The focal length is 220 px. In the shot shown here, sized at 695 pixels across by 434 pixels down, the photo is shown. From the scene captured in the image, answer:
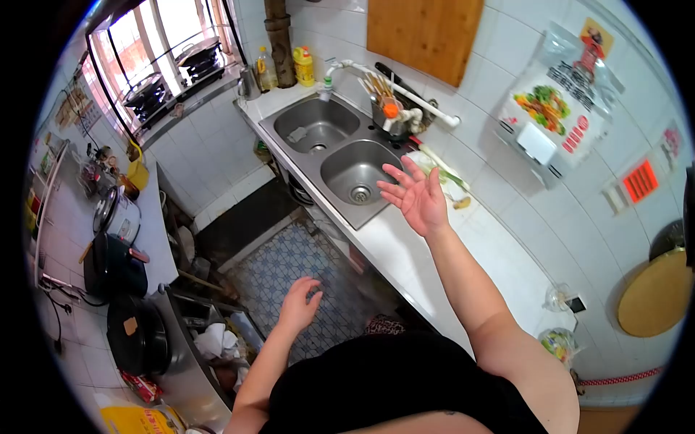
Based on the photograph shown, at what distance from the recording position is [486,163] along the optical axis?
2.124 ft

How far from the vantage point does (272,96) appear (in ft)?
3.452

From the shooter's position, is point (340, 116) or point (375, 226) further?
point (340, 116)

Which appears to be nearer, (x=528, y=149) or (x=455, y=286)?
(x=455, y=286)

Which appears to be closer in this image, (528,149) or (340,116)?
(528,149)

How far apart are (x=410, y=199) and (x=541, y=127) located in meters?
0.348

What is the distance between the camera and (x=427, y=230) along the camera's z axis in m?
0.382

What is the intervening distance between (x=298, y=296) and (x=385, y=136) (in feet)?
2.290

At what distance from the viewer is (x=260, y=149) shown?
1360 millimetres

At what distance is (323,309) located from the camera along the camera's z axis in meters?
1.305

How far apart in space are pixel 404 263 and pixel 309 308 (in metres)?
0.340

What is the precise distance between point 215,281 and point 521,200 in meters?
1.729

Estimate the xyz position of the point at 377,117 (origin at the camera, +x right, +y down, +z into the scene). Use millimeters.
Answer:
(56, -389, 808)

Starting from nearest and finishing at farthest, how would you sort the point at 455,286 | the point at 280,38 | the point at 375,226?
the point at 455,286 < the point at 375,226 < the point at 280,38

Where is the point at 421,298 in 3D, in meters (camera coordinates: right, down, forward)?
(0.169, 0.238, 0.606)

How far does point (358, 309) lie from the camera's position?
132.5 centimetres

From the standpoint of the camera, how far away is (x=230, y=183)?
147.2cm

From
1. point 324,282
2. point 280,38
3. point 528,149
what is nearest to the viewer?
point 528,149

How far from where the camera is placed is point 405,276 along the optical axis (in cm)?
64.2

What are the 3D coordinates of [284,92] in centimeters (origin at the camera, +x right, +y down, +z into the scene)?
(-43.8, -69.5, 105.4)

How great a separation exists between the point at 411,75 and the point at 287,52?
712mm

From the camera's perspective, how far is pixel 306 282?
460 millimetres

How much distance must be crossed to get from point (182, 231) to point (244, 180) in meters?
0.642
